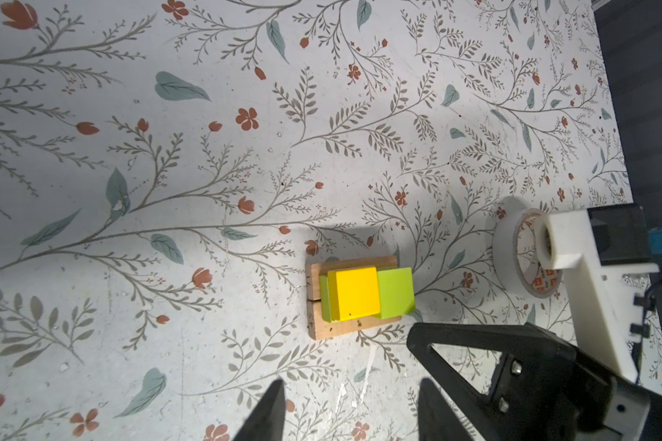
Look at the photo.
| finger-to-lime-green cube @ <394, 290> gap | 116 mm |
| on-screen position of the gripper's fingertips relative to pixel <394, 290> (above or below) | below |
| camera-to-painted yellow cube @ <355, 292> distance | 192 mm |
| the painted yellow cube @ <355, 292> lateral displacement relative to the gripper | 5 mm to the right |
